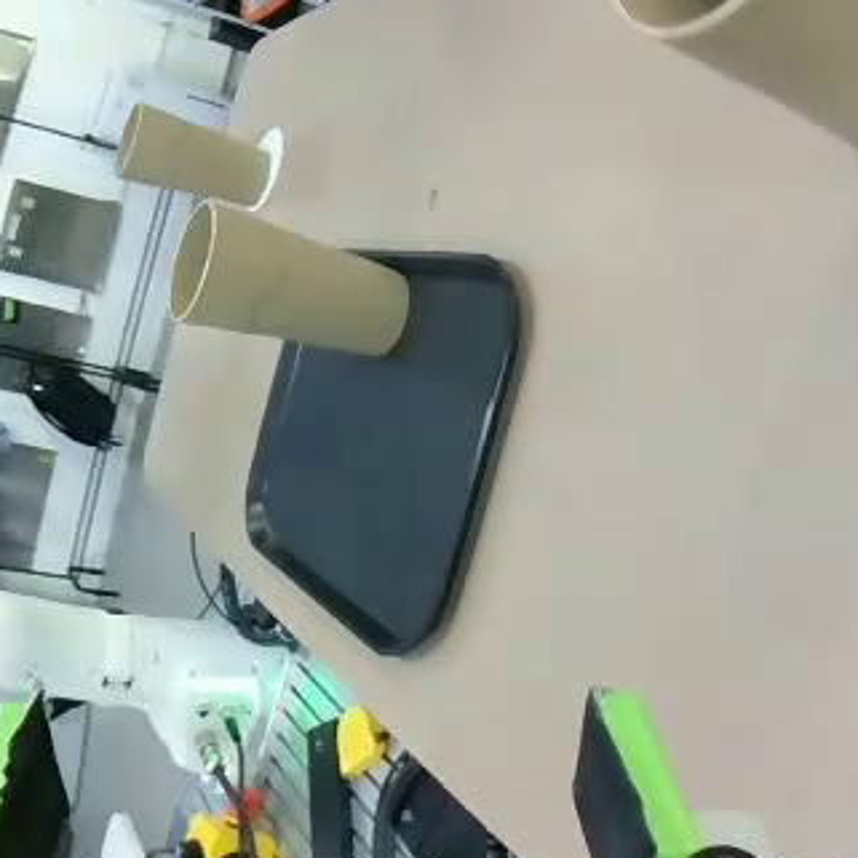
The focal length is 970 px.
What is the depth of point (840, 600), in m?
0.336
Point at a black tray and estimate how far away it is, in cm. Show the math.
Pixel: (367, 477)
Endpoints: (333, 612), (428, 256)
Span in the image = √((428 − 333)² + (612 − 256)²) = 368 px
Real span ≈ 26.0 cm
Depth = focal length × real span ÷ span in the image = 970 × 26.0 ÷ 368 = 68.5 cm
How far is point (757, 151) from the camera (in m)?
0.412
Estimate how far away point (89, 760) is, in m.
4.469
